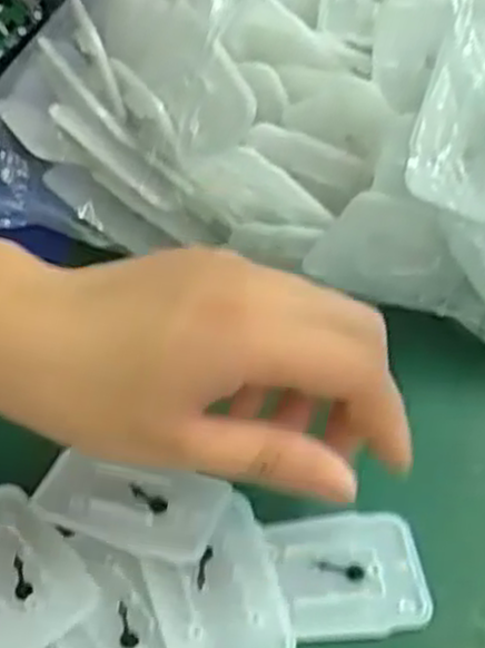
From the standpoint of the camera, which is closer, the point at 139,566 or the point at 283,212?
the point at 139,566

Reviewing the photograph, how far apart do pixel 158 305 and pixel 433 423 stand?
6.59 inches

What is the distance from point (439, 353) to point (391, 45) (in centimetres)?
11.9

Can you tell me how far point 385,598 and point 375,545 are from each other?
0.019 metres

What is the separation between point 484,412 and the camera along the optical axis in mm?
353

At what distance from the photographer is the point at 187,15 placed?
1.183 ft

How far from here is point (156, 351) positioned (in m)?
0.228

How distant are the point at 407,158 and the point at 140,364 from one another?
133mm

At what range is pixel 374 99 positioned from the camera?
333 millimetres

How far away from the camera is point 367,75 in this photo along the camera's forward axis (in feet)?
1.115

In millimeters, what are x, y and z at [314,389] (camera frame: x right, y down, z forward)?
(20, 19, 246)

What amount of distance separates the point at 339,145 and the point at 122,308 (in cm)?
14.3

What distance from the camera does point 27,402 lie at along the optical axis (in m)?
0.238

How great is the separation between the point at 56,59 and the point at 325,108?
128mm

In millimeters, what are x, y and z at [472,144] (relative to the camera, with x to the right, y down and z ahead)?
(75, -59, 312)

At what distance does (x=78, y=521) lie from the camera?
29.6 centimetres

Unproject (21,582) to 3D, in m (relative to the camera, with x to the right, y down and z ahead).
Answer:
(-0.078, 0.091, 0.281)

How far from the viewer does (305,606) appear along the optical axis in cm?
28.7

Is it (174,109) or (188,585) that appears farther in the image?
(174,109)

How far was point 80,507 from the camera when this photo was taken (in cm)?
29.8
